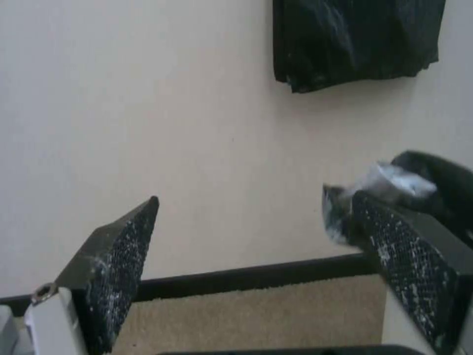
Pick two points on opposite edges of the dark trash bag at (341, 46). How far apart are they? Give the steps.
True size ≈ 28.1 cm
Endpoints: (273, 46), (437, 46)
Size in pixels = 437 - 273 = 164 px
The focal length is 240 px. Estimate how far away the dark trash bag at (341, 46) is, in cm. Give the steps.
Distance from the camera = focal length × true size / size in pixels = 240 × 28.1 / 164 = 41.1 cm
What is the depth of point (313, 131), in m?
0.53
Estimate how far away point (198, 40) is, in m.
0.44
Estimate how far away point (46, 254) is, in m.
0.61
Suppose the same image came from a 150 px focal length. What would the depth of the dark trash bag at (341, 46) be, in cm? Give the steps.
Distance from the camera = focal length × true size / size in pixels = 150 × 28.1 / 164 = 25.7 cm
